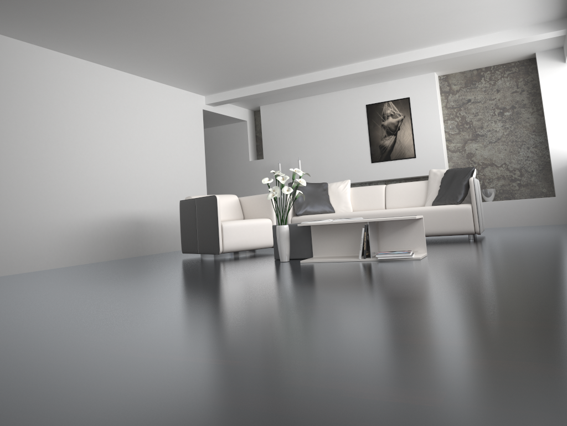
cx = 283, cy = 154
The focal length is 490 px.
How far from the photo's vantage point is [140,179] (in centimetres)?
670

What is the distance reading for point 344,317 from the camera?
180 cm

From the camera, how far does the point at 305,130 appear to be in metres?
8.81

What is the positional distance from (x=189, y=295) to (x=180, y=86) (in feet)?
17.7

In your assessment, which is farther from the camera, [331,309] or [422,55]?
[422,55]

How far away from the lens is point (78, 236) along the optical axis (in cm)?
571

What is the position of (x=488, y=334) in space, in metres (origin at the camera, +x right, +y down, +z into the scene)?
(0.60, 0.53, 1.43)

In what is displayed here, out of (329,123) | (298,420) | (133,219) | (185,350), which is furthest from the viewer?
(329,123)

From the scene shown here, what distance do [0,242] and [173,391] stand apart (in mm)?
4559

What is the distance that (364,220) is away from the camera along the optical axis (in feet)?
12.4

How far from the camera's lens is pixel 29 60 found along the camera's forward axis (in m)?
5.41

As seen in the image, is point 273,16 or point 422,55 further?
point 422,55

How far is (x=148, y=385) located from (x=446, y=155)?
7295mm

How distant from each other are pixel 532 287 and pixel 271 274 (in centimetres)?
171

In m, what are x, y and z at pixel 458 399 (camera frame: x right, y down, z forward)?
(0.35, 0.49, 0.97)

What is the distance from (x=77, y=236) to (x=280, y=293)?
158 inches

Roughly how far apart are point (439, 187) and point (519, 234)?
98cm

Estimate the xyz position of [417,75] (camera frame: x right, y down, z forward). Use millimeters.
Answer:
(2187, -1279, 7942)

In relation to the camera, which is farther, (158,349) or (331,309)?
(331,309)

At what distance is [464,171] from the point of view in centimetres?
545

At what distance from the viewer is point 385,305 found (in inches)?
77.8

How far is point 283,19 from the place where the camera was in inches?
209

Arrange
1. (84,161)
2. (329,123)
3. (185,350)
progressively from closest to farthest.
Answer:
(185,350)
(84,161)
(329,123)
